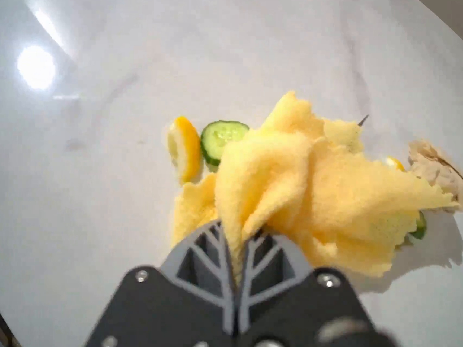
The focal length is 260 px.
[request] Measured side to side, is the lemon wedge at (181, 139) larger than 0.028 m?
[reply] No
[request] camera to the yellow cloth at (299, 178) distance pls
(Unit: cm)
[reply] Approximately 9.9 cm
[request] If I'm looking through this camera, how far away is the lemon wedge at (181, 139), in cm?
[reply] Approximately 12.8 cm
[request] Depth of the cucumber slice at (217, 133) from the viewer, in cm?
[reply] Approximately 13.9 cm
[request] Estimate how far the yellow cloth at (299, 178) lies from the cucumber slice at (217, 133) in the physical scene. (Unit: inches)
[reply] Approximately 2.2 in
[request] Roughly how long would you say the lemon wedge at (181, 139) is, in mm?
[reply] Approximately 30 mm
